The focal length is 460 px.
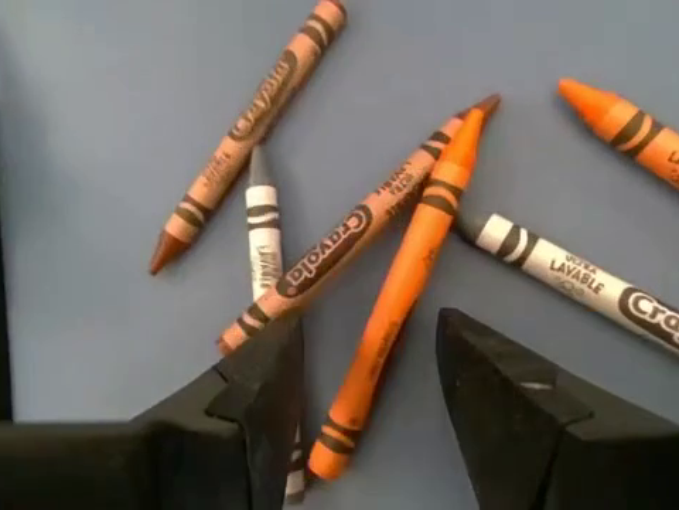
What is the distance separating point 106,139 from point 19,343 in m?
0.073

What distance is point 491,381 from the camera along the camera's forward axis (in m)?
0.075

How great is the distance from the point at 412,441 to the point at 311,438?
25 millimetres

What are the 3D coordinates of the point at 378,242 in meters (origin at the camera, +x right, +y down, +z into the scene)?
(0.010, -0.003, 0.120)

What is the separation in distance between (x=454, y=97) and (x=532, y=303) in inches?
2.19

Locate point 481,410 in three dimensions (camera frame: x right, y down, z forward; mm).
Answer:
(24, 27, 80)

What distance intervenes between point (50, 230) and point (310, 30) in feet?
0.349

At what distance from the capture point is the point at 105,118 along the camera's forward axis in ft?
0.495

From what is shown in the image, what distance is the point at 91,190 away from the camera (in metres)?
0.148

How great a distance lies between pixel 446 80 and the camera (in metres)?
0.121

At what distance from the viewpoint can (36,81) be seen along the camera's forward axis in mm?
162

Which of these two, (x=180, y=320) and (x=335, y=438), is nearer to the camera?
(x=335, y=438)

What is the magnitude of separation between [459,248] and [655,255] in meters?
0.042

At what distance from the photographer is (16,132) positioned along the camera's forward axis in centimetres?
16.2

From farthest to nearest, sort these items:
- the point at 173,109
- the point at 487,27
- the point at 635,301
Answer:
the point at 173,109 > the point at 487,27 > the point at 635,301

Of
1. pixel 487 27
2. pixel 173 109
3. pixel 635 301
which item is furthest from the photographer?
pixel 173 109

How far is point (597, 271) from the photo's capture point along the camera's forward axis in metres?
0.101

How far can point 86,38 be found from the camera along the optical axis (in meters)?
0.158

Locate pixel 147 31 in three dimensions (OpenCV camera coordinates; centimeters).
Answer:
(-6.4, -7.4, 15.1)

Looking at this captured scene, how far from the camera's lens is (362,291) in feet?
0.391

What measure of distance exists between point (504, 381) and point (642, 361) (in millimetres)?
51

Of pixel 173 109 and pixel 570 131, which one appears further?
pixel 173 109

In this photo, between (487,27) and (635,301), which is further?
(487,27)
